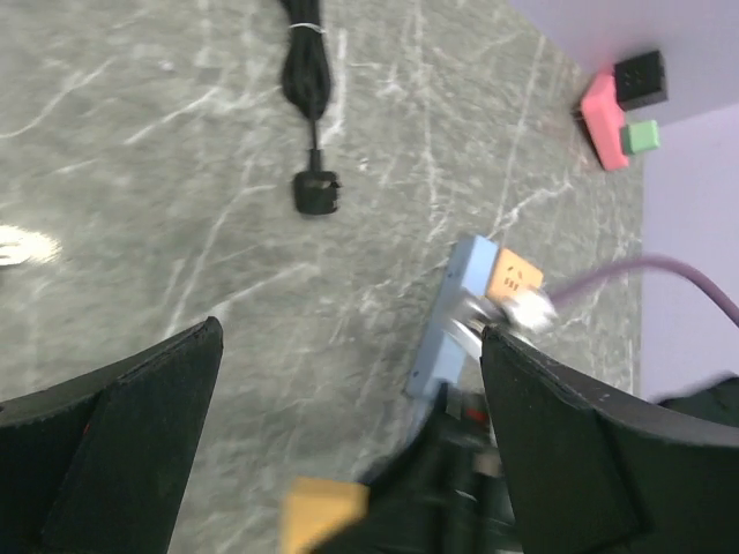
Tell me how far the end effector's fingertips are from the black plug seen at (316,187). Use cm. Number only. Answer: 23.5
